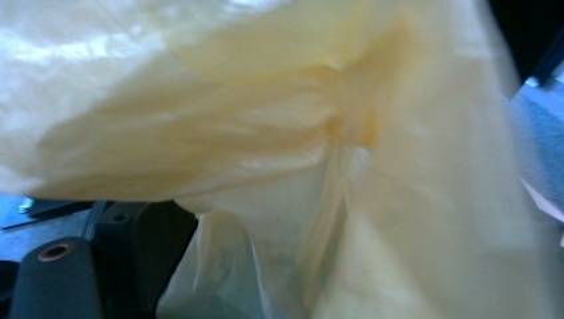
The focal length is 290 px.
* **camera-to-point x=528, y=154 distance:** 4.2 ft
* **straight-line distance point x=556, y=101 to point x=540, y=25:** 2.1 ft
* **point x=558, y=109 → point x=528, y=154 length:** 1.4 ft
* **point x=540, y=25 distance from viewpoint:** 3.7 ft
